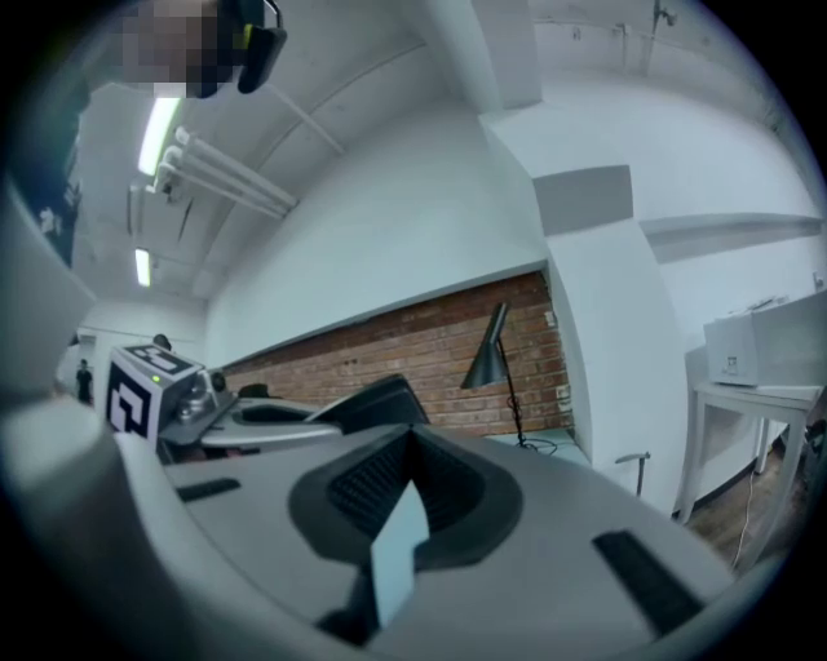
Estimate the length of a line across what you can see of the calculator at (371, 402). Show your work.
Physical span ~ 8.2 cm
Endpoints: (319, 410), (417, 397)
Apparent span = sqrt((417 - 319)**2 + (410 - 397)**2) = 99 px
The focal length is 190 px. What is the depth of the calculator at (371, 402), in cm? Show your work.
Distance = focal length * physical span / apparent span = 190 * 8.2 / 99 = 15.7 cm
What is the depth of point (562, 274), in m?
0.538
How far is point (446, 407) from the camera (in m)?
0.838
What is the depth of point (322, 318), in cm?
104.3
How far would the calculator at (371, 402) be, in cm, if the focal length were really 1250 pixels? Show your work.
Distance = focal length * physical span / apparent span = 1250 * 8.2 / 99 = 103.5 cm
